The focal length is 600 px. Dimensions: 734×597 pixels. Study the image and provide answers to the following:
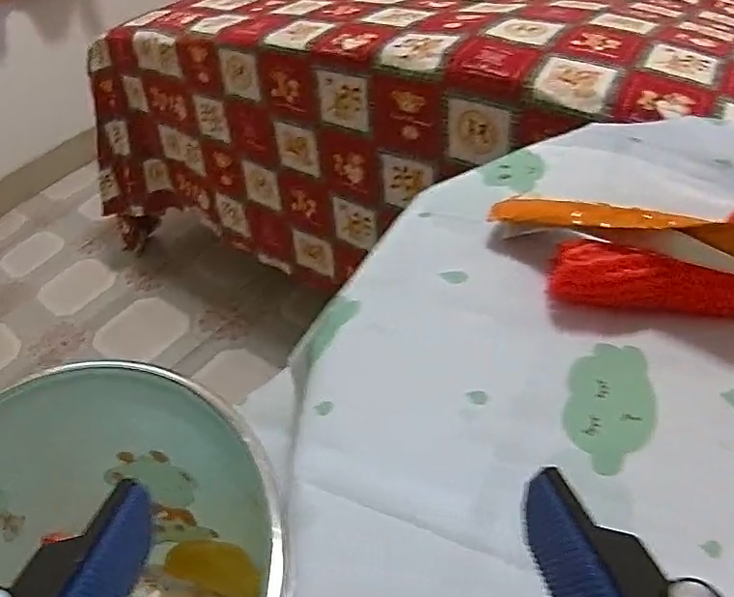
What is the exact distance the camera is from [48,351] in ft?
3.890

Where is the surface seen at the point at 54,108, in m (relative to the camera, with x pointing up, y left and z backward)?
(0.659, 1.048, -1.758)

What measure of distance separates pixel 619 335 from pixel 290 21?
71.2 centimetres

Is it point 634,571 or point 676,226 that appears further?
point 676,226

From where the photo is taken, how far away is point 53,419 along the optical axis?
0.292m

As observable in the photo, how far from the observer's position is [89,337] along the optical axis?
1208 mm

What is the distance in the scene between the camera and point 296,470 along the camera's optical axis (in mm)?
221

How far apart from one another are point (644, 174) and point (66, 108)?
195.7 centimetres

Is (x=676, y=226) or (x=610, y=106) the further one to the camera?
(x=610, y=106)

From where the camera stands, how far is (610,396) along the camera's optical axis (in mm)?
242

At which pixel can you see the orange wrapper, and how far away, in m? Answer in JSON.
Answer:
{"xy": [611, 225], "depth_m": 0.271}

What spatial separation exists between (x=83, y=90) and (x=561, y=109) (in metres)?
1.810

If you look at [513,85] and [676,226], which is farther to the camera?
[513,85]

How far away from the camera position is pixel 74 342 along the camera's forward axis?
3.939 feet

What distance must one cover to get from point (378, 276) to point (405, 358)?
0.059 m

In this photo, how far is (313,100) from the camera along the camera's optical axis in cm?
76.3

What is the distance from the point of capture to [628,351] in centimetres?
26.0

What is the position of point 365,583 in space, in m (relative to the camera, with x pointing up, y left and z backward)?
(-0.093, 0.000, -0.179)
